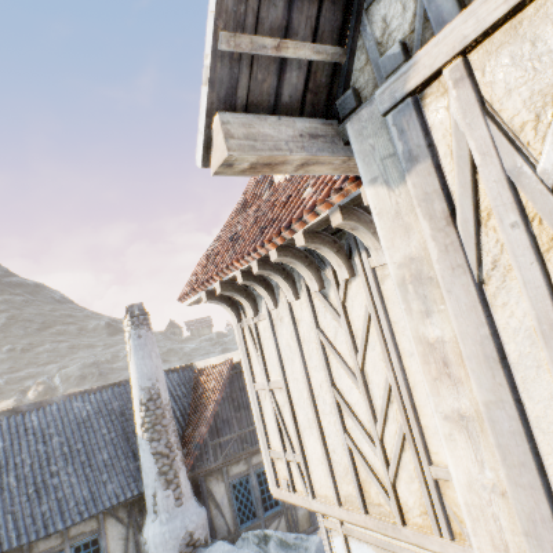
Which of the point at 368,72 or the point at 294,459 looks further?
the point at 294,459

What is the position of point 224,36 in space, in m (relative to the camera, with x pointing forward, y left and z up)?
(2.10, 0.26, 1.18)

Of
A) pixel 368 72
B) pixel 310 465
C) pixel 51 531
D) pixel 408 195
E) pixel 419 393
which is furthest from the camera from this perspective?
pixel 51 531

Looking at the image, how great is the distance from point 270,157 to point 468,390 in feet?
4.91

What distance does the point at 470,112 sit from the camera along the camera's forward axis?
169 cm

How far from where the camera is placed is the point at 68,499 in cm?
1173

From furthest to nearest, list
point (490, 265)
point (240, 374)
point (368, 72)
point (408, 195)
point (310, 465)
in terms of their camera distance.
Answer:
point (240, 374)
point (310, 465)
point (368, 72)
point (408, 195)
point (490, 265)

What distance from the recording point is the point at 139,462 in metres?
13.0

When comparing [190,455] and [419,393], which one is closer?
[419,393]

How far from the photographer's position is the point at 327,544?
6.32 meters

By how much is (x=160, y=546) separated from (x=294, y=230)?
1072cm

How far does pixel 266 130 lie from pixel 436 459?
9.75ft

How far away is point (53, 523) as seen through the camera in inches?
438

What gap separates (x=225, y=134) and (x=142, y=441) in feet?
38.5

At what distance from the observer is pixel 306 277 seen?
4.69 m

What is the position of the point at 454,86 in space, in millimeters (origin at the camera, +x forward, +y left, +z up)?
(1732, -718, 770)

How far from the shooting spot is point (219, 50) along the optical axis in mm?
2152

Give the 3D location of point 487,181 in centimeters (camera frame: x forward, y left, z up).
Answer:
(168, -81, 37)

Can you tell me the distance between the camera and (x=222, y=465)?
13473mm

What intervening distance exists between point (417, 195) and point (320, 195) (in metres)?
1.88

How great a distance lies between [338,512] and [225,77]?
14.9 ft

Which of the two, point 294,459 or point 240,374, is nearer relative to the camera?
point 294,459

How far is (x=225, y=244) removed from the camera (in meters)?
6.39
